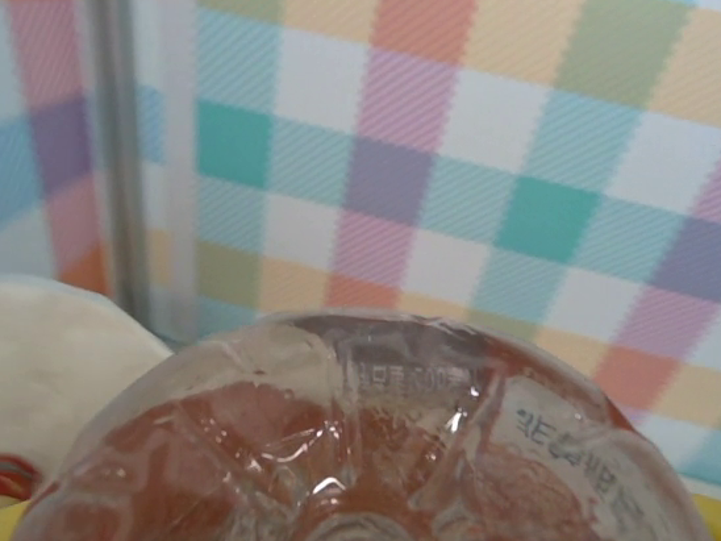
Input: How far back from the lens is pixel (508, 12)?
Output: 460 mm
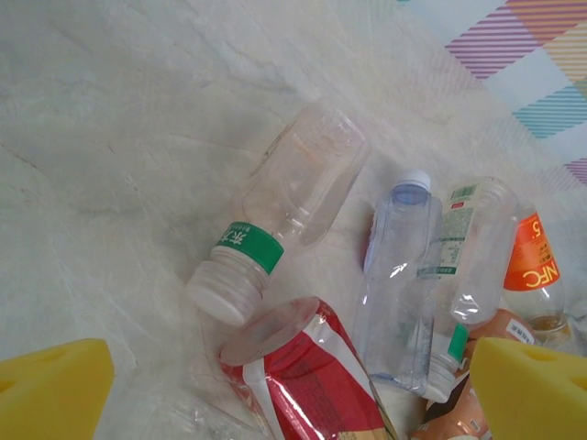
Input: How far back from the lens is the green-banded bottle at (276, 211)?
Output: 212 mm
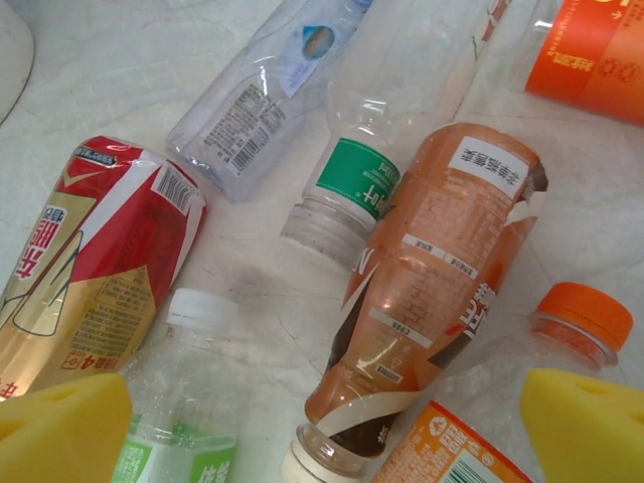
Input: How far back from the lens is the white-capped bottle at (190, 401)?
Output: 179 mm
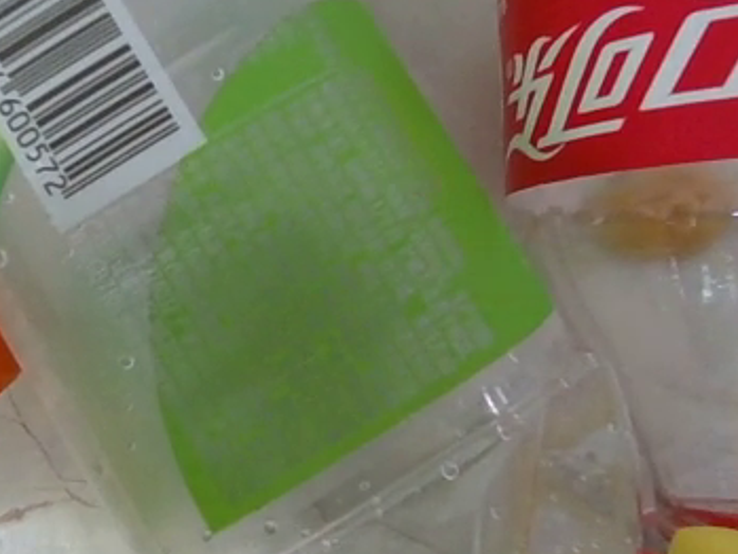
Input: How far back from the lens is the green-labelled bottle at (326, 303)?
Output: 81 mm
